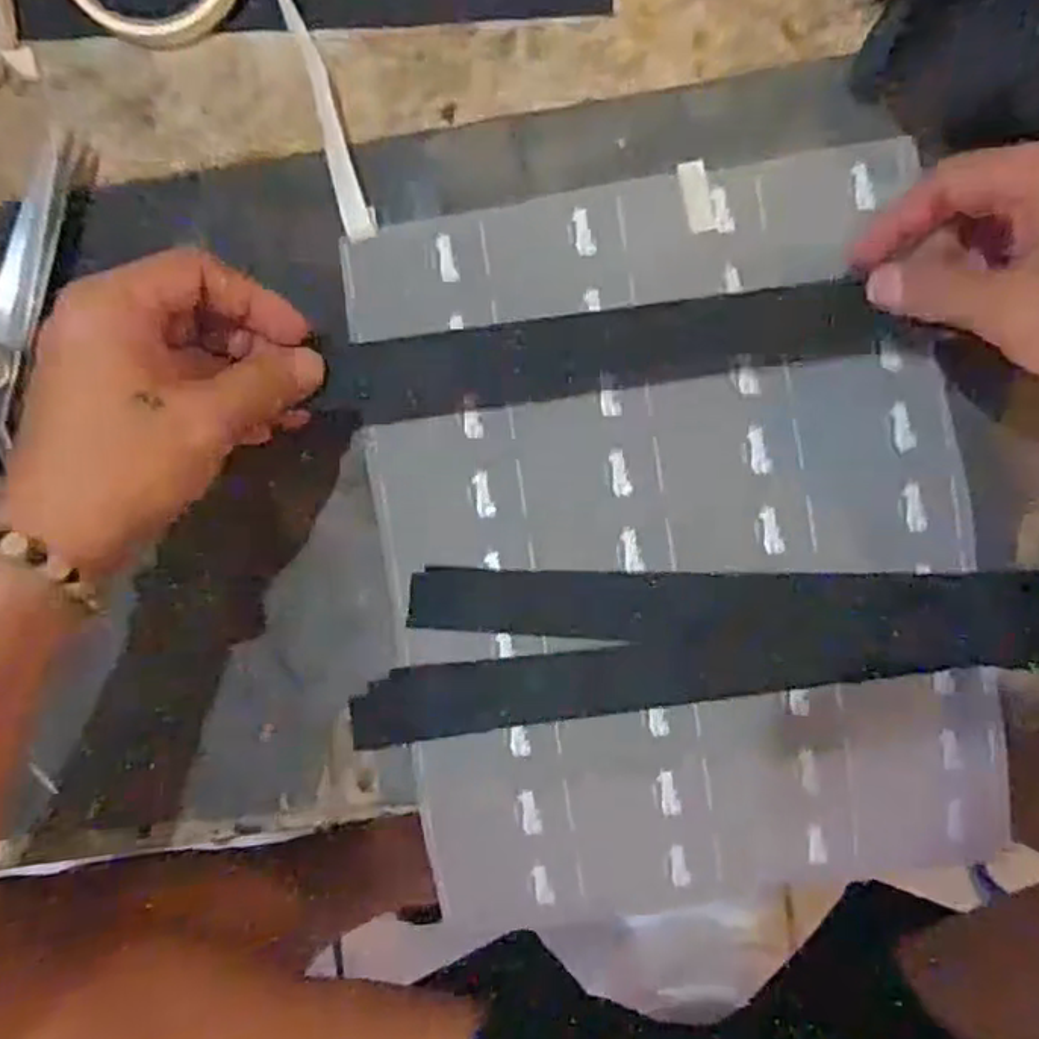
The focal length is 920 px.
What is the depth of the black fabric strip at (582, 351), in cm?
41.0
